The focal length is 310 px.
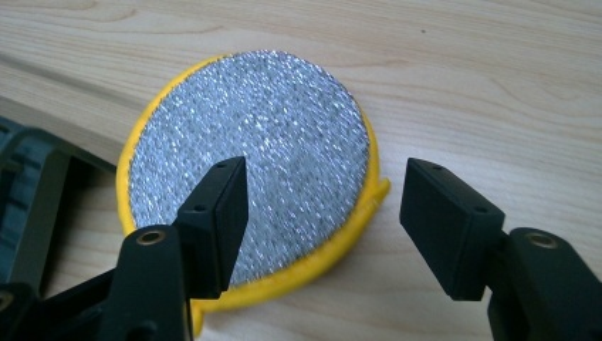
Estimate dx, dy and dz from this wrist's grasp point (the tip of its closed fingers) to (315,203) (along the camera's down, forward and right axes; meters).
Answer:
(0.007, 0.010, -0.003)

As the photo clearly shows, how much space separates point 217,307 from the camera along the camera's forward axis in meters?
0.121

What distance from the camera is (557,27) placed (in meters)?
0.163

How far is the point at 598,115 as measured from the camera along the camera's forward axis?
0.484ft

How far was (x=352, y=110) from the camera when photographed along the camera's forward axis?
0.139 meters

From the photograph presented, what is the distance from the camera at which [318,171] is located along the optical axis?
0.127 metres

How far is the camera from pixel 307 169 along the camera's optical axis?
0.127 m

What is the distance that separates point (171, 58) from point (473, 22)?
0.580 feet

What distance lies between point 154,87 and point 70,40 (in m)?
0.077

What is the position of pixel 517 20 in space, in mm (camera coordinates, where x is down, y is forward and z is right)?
(-82, 168, 119)

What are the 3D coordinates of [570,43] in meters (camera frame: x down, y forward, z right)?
(-0.066, 0.160, 0.141)

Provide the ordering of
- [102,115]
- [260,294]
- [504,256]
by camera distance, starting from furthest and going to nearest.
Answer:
[102,115] → [260,294] → [504,256]

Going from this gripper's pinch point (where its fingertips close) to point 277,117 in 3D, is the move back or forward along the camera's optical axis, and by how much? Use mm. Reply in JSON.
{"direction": "forward", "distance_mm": 25}

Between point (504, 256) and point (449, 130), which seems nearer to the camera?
point (504, 256)

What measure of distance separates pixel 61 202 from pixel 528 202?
0.237m

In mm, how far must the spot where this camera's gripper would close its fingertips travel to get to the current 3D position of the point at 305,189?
14

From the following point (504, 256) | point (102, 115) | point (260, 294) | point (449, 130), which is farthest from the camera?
point (102, 115)

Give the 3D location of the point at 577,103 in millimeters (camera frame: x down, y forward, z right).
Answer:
(-33, 150, 136)

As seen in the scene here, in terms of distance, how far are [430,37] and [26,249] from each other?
0.727 feet

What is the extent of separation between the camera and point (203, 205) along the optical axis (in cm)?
7.0

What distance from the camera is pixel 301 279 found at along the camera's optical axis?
0.119m

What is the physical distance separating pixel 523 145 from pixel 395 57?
7.8 centimetres

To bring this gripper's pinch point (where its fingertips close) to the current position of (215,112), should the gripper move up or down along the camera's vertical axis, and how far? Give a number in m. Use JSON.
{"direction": "up", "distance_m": 0.033}

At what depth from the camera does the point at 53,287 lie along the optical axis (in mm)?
154

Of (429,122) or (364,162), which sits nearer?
(364,162)

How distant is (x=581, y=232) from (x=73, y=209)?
9.76 inches
